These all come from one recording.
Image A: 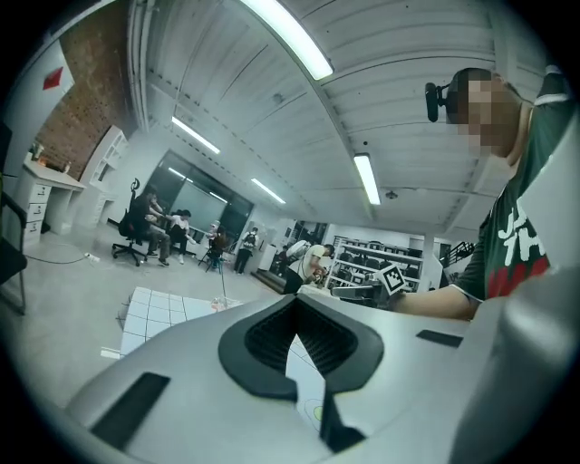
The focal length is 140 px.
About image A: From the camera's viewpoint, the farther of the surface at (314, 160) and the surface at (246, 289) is the surface at (246, 289).
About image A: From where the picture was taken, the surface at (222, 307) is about 0.46 m away.
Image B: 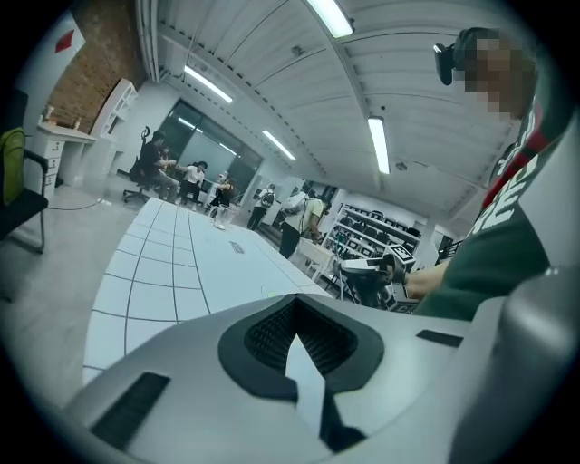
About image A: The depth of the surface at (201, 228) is 3.88 m.
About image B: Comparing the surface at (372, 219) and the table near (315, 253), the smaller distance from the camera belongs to the table near (315, 253).
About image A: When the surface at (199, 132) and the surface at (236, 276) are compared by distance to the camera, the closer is the surface at (199, 132).
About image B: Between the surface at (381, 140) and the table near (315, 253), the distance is 1.85 m.
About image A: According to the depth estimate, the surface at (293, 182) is 3.34 m from the camera.
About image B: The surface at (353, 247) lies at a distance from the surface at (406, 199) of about 1.90 m.
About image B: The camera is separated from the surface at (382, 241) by 2.66 m.
